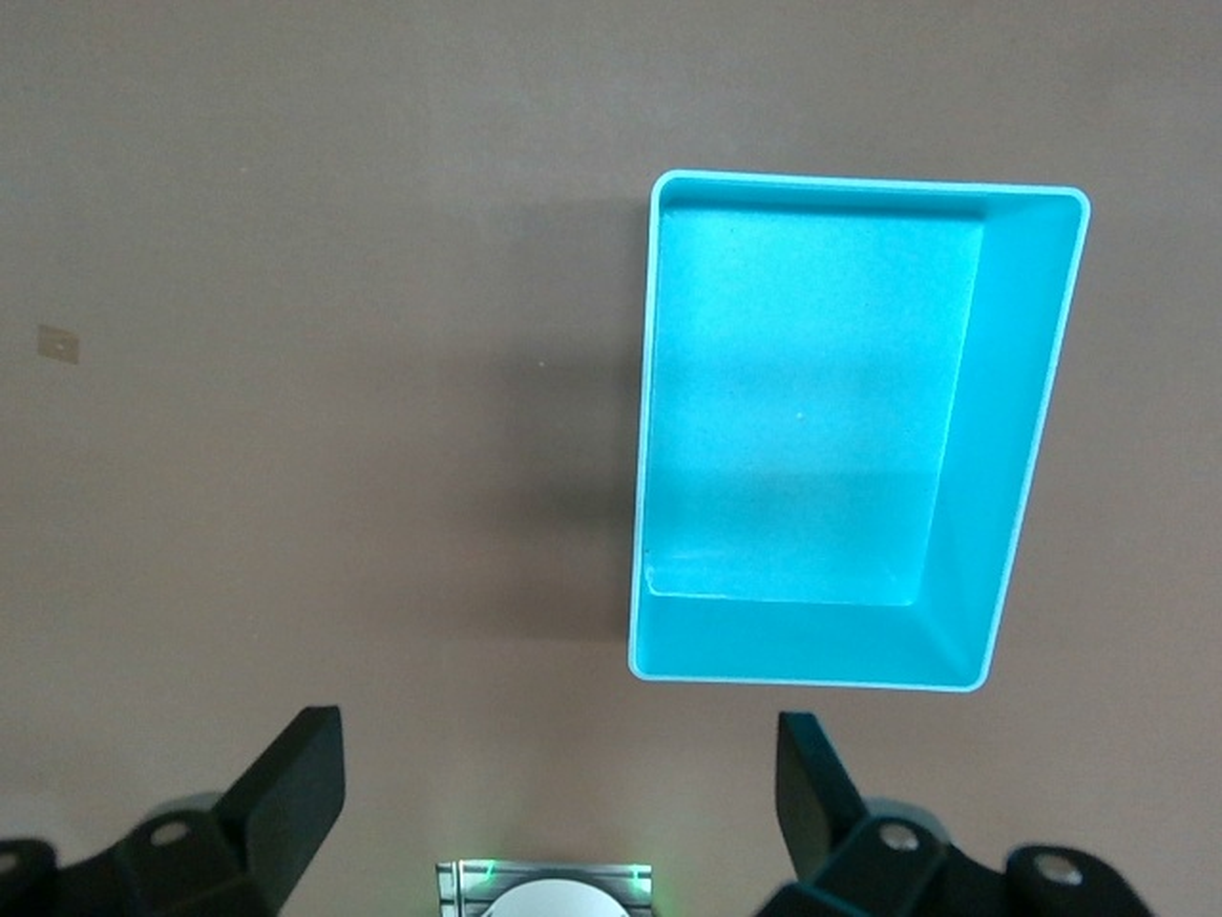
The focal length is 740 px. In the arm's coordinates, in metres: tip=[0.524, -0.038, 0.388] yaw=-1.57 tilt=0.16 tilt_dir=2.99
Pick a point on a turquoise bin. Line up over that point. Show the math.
Turquoise bin: pixel (854, 333)
Where the gripper would land: (607, 397)
Gap right in the image ≈ 0.175 m
Gap up in the image ≈ 0.046 m
Image right, in the arm's axes = (cos(yaw), sin(yaw)) = (cos(-1.57), sin(-1.57)) = (0.001, -1.000)
Image up, in the arm's axes = (-sin(yaw), cos(yaw)) = (1.000, 0.001)
Move = gap right × image right + gap up × image up = 0.175 × (0.001, -1.000) + 0.046 × (1.000, 0.001) = (0.046, -0.175) m
Target = tip + move = (0.524, -0.038) + (0.046, -0.175) = (0.570, -0.213) m
Length of the move = √(0.046² + (-0.175)²) = 0.181 m
Lined up before moving (within 0.02 m)? 0.181 ≥ 0.02, so no
